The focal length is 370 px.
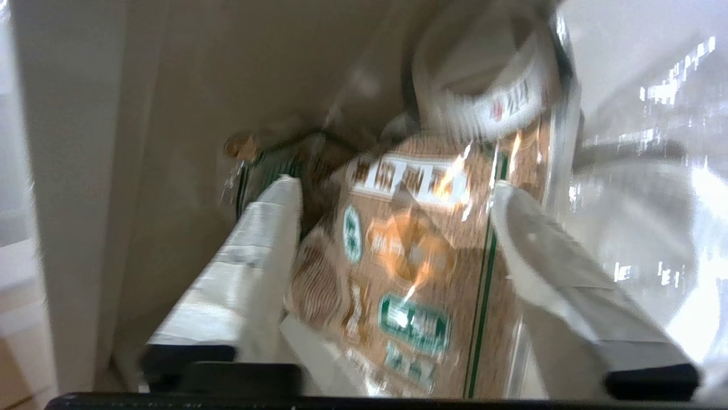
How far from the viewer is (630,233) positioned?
194 mm

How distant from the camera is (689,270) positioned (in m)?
0.18

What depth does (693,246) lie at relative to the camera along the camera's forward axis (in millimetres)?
179

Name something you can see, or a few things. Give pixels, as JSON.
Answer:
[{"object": "tape roll", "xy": [495, 91]}, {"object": "brown-and-green snack bag", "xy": [410, 255]}]

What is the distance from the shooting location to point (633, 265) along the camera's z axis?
0.19 metres
